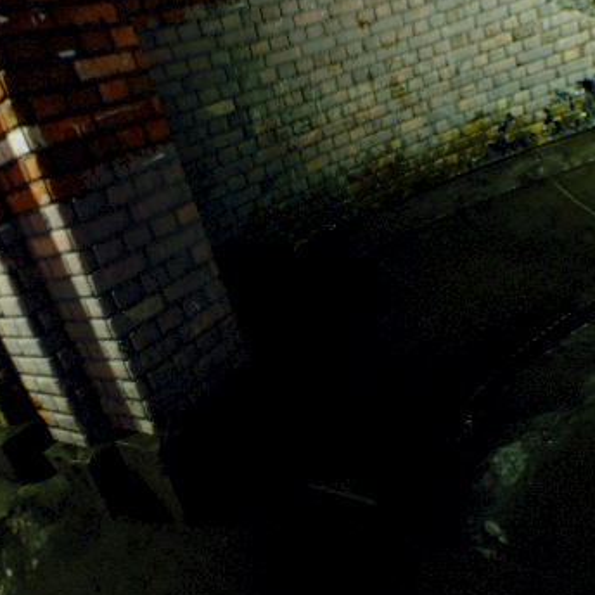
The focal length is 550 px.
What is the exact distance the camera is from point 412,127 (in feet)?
14.5

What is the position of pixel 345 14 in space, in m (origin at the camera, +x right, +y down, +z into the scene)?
(0.30, -1.97, 4.00)

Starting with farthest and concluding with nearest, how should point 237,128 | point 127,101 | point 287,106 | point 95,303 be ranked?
point 287,106, point 237,128, point 127,101, point 95,303

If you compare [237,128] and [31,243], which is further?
[237,128]

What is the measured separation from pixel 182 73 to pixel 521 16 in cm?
279

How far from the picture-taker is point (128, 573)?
2054 millimetres

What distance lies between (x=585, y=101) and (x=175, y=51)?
3353 millimetres

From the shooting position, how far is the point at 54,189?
1926 mm

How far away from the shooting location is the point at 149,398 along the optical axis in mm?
2219

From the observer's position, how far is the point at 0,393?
2388 mm

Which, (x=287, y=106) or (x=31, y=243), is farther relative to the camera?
(x=287, y=106)

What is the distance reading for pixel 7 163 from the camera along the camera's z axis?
199cm

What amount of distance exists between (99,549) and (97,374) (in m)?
0.71

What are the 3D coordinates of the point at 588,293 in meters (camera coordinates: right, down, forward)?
(1.65, -0.02, 3.40)

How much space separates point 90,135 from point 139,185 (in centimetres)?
27

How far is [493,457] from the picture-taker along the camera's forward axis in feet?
8.14

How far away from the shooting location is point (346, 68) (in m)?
4.08

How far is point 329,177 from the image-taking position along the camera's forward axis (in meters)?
4.08

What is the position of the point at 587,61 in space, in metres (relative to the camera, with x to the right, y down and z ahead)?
(2.21, -1.83, 4.65)

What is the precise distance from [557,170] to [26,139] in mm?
4217

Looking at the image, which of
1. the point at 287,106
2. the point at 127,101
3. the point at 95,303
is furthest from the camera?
the point at 287,106

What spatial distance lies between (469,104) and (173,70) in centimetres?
247
